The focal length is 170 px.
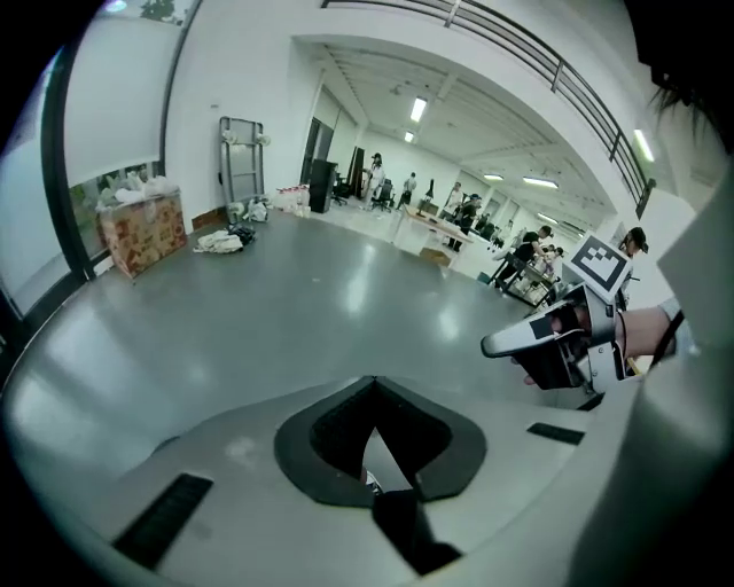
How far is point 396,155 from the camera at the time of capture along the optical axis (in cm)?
504.7

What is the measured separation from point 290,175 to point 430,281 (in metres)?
2.903

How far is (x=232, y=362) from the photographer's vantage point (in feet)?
2.003

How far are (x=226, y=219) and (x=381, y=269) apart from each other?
180.7 centimetres

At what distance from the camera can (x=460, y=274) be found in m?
2.242

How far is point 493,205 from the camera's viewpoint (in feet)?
18.583

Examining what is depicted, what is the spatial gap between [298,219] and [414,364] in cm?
220.9

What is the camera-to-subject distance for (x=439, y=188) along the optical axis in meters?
5.479

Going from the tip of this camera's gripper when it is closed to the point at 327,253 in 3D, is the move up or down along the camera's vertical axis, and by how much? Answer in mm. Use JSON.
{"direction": "up", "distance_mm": 437}

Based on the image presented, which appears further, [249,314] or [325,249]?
[325,249]

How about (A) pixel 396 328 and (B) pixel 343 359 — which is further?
(A) pixel 396 328

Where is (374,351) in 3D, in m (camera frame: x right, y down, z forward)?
(0.015, 0.309, 0.907)

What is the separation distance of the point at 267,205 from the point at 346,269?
1.787m

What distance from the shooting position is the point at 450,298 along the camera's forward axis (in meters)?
1.607

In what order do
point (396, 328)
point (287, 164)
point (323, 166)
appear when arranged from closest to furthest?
point (396, 328) < point (287, 164) < point (323, 166)

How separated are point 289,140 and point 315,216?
1438mm

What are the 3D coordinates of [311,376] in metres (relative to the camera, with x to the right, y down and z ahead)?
(-0.265, 0.363, 0.698)

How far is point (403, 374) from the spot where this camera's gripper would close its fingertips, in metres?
0.823

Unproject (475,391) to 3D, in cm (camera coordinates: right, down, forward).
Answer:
(60.2, 56.7, 84.4)

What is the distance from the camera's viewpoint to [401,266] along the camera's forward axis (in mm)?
1846

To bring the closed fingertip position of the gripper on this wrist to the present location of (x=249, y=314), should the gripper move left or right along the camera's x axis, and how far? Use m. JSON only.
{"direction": "left", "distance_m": 0.674}

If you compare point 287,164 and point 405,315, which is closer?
point 405,315

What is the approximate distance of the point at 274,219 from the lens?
1918 mm

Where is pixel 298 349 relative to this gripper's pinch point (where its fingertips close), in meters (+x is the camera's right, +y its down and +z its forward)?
(-0.361, 0.213, 0.674)

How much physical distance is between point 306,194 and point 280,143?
115.4cm

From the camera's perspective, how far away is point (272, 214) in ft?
6.616

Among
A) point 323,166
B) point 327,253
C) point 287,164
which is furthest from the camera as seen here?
point 323,166
